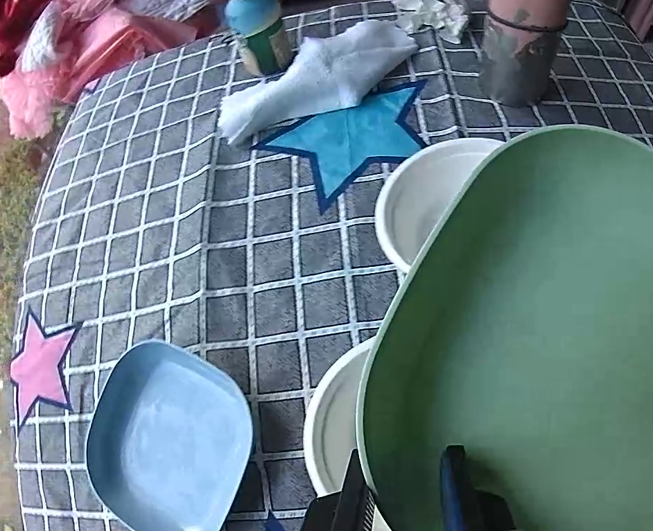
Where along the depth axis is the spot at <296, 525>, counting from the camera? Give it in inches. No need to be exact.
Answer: Roughly 10 inches from the viewpoint.
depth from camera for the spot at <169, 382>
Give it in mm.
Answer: The camera is 302 millimeters from the spot at <169, 382>.
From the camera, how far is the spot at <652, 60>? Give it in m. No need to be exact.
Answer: Approximately 0.37 meters.
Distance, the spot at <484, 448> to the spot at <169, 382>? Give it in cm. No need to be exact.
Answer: ~26 centimeters
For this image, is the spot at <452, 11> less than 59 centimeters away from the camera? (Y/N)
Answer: Y
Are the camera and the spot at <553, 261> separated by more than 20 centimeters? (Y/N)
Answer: N
